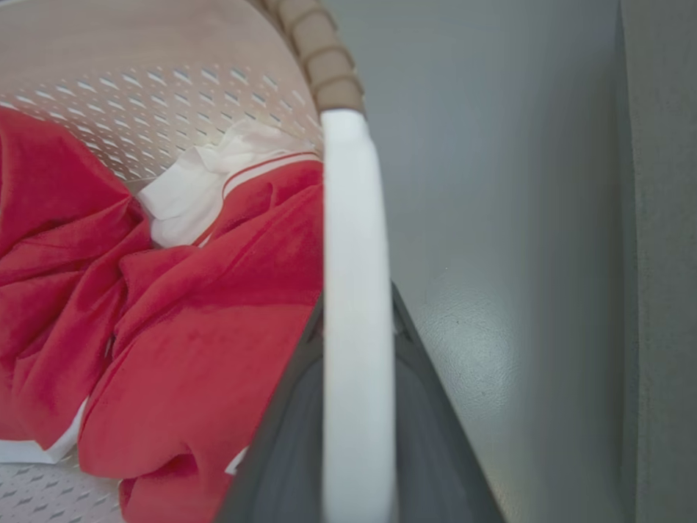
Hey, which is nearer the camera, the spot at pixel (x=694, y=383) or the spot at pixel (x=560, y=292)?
The spot at pixel (x=694, y=383) is in front.

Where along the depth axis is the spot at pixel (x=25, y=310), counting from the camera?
Approximately 6.8 inches.

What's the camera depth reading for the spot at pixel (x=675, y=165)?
Approximately 7.0 inches.

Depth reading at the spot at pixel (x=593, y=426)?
I'd estimate 10.4 inches.

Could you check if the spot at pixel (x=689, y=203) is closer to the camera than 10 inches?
yes

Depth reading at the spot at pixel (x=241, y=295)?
Roughly 6.5 inches.

